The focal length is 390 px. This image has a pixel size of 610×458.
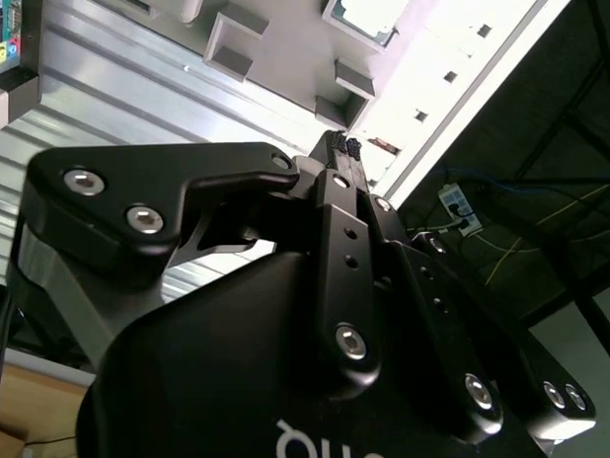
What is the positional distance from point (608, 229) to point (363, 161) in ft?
4.721

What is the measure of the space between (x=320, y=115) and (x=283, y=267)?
23.9 centimetres

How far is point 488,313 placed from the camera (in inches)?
4.25

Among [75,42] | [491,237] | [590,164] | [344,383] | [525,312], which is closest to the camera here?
[344,383]

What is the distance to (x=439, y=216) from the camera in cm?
142.8

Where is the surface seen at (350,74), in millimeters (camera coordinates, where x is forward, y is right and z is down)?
(307, 36, -121)

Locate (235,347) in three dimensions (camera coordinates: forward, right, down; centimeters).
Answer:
(6.6, -1.2, 2.0)

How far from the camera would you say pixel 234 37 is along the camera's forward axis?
308 millimetres

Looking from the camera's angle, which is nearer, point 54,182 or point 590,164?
point 54,182

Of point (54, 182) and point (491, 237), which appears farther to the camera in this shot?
point (491, 237)

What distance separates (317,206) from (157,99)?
296 millimetres

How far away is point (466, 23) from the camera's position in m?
0.300

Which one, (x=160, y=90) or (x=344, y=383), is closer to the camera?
(x=344, y=383)

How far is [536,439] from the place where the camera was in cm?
9.0

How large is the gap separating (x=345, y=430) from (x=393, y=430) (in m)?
0.010

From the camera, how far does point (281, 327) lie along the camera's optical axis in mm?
75

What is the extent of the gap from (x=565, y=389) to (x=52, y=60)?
413 mm

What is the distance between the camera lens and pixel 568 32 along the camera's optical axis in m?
1.035

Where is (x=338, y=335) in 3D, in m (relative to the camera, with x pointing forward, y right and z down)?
(0.070, 0.006, 0.019)

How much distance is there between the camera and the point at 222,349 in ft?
0.213

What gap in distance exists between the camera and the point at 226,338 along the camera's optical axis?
0.220ft

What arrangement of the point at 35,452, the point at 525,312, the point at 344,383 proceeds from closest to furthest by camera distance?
1. the point at 344,383
2. the point at 35,452
3. the point at 525,312

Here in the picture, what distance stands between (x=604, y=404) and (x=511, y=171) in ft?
2.886
